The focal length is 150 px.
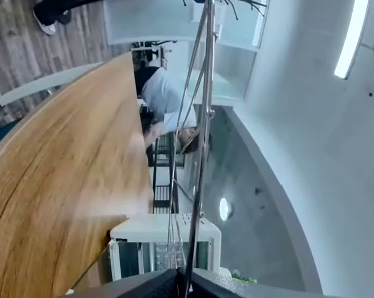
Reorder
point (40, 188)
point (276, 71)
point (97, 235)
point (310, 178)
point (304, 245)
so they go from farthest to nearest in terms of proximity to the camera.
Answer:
point (276, 71) → point (310, 178) → point (304, 245) → point (97, 235) → point (40, 188)

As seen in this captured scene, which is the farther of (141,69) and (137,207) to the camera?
(141,69)

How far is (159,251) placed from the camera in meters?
0.484

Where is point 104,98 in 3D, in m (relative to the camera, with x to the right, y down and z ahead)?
(-0.202, -0.135, 0.360)

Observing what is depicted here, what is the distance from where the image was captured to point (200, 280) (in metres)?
0.066

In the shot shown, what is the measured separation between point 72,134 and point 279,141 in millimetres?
2827

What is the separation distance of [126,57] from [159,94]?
2.267ft

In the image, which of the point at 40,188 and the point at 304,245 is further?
the point at 304,245

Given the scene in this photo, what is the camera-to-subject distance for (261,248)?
292.6 centimetres

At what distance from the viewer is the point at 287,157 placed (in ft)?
6.802

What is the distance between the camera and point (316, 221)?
1238 mm

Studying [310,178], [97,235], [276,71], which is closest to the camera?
[97,235]

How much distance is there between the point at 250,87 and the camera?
2.789 meters

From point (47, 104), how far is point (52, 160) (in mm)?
79

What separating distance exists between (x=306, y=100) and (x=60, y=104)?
3.283 meters

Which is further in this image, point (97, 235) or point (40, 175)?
point (97, 235)

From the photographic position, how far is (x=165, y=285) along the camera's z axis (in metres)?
0.066

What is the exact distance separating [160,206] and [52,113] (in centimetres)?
125.6

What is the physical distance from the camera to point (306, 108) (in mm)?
2399

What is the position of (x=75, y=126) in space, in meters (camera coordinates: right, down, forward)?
(-0.190, -0.050, 0.235)

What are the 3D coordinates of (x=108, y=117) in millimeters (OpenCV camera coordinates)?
(-204, -90, 384)

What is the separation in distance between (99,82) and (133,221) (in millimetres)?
368

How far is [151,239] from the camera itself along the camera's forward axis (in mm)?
281
